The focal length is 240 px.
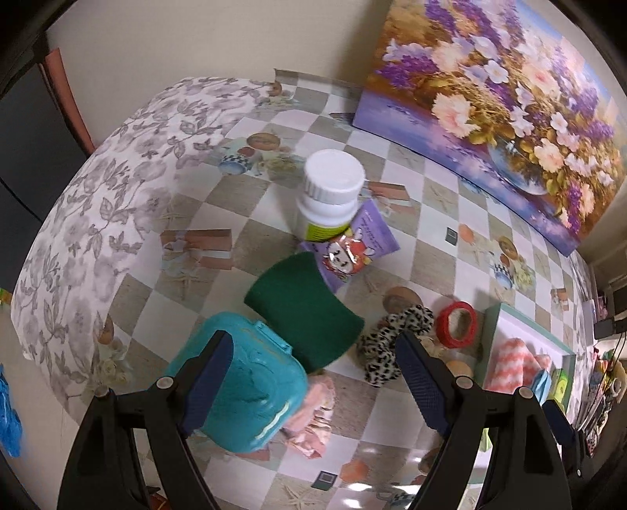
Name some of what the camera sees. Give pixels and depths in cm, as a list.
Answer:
- green sponge (304,312): 19.8 cm

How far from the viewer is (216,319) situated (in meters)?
0.145

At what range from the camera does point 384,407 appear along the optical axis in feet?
0.683

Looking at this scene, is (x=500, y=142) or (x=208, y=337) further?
(x=500, y=142)

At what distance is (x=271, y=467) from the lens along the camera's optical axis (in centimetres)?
17.4

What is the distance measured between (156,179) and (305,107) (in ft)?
0.934

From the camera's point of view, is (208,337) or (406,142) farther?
(406,142)

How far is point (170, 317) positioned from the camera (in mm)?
217

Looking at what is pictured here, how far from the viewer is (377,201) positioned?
0.297 metres

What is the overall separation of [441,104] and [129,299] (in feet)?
1.661

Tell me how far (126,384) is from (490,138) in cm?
60.9

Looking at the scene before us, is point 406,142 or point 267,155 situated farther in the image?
point 406,142

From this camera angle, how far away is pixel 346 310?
20.5cm

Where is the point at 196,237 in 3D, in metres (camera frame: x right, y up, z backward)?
(-0.134, 0.037, -0.253)

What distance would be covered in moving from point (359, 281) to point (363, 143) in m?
0.232

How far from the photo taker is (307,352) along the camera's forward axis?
195 mm

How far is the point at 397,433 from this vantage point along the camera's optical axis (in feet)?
0.649

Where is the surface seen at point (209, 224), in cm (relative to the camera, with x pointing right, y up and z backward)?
(-12.1, 5.3, -26.0)
